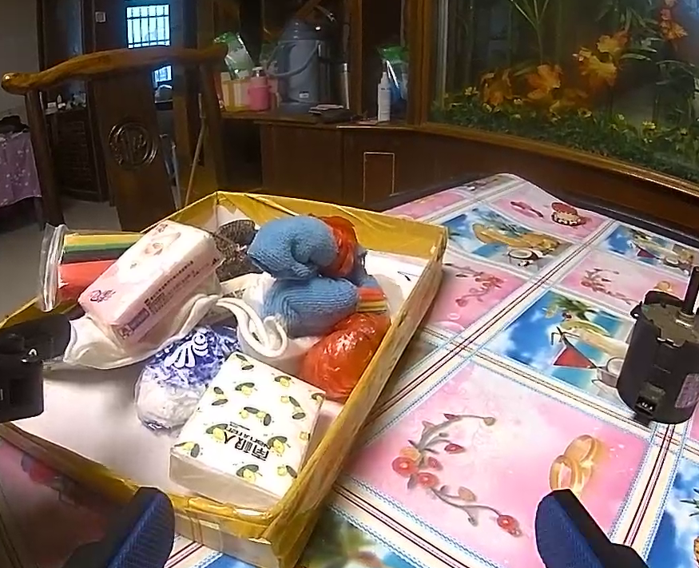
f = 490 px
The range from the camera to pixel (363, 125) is one hundred fifty-eight centimetres.
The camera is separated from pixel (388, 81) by one hundred sixty-one centimetres.
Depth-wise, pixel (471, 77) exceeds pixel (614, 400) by one hundred twenty-one centimetres.
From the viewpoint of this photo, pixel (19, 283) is two hundred thirty-two centimetres away.
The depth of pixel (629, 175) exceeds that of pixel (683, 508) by ninety-five centimetres.
